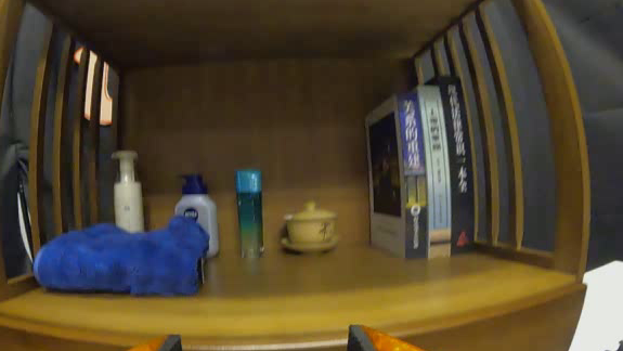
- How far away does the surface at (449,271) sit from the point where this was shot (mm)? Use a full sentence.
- The surface at (449,271) appears at a camera distance of 335 millimeters.
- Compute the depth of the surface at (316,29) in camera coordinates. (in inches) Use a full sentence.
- Relative to the camera, the surface at (316,29) sits at a depth of 18 inches.
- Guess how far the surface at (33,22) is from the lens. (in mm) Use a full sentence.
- From where the picture was taken, the surface at (33,22) is about 782 millimeters away.
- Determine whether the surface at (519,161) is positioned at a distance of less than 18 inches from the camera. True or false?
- true
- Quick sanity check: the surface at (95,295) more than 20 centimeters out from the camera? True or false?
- true
